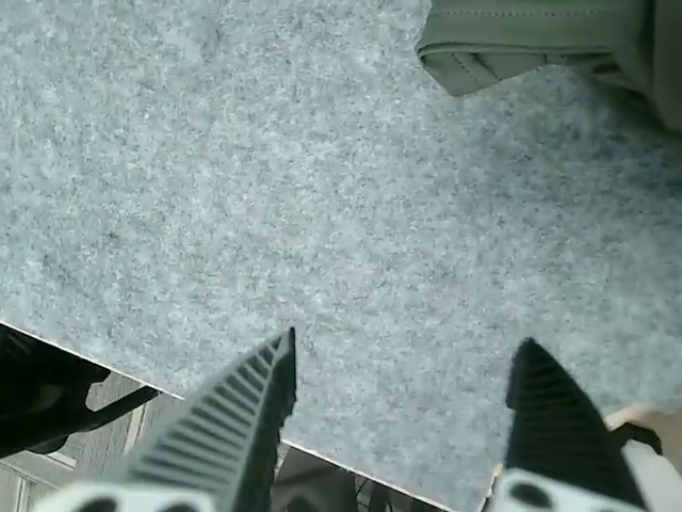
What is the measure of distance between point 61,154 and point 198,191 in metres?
0.062

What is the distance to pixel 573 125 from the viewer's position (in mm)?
185

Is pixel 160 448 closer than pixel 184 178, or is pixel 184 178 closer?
pixel 160 448

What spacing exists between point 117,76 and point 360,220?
0.381 ft

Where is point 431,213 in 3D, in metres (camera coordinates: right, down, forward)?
(0.042, -0.017, 0.204)

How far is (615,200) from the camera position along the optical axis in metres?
0.191

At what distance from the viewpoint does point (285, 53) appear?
0.627 ft

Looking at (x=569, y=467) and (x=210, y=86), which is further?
(x=210, y=86)

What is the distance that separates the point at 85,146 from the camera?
0.209m

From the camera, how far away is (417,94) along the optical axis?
19.2 centimetres

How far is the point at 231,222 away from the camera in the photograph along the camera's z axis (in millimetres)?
212

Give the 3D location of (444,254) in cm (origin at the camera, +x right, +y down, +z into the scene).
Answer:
(4.9, 0.1, 20.7)

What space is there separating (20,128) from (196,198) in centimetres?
8.0

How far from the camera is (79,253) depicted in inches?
8.84

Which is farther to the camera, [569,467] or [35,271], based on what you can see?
[35,271]

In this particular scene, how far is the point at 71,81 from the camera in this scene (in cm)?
20.1

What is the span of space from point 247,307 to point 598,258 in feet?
0.497

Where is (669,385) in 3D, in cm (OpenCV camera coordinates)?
(14.7, 5.7, 21.0)

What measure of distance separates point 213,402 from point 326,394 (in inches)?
5.29

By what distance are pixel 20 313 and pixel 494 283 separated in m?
0.223

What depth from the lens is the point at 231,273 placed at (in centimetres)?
21.8
